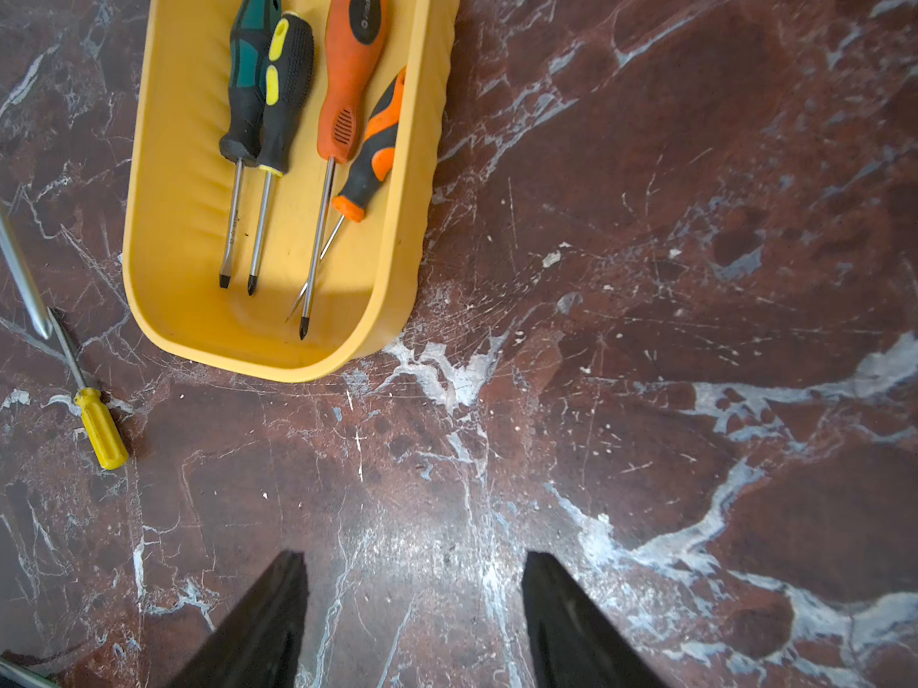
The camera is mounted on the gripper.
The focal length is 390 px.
> Moving your eyes downward from the top of the picture, which do you hit first: the small yellow-handled screwdriver at pixel 98,419 or the green-handled screwdriver at pixel 239,151?
the green-handled screwdriver
> Is the part of the yellow storage box at pixel 224,328 lost if only the left half of the frame is kept?
no
> If the small yellow-handled screwdriver at pixel 98,419 and the green-handled screwdriver at pixel 239,151 were accidentally swapped, on which side of the green-handled screwdriver at pixel 239,151 would the small yellow-handled screwdriver at pixel 98,419 then be, left or right?
right
> Which way, right or left, would the small yellow-handled screwdriver at pixel 98,419 travel in the picture if someone kicked it straight away from the green-handled screwdriver at pixel 239,151?
left
> Looking at a transparency of this image from the side where it reads correctly, is the yellow storage box at pixel 224,328 to the right or left?
left
